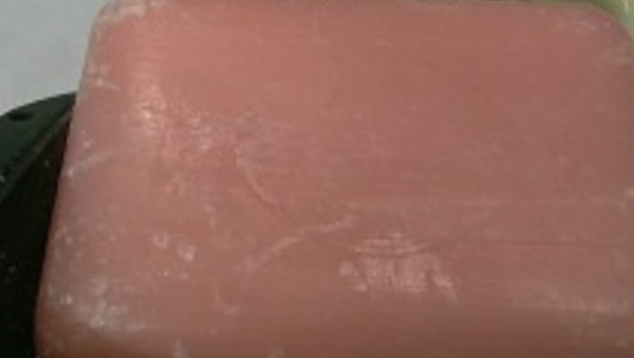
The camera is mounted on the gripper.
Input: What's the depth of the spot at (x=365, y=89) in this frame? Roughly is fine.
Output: 8 centimeters.
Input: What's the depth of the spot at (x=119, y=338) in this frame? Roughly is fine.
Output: 7 centimeters.
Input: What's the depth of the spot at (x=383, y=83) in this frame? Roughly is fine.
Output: 8 centimeters.
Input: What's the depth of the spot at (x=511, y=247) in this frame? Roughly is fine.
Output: 7 centimeters.
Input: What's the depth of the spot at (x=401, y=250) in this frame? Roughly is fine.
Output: 7 centimeters.
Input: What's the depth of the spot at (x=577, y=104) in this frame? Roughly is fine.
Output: 8 centimeters.
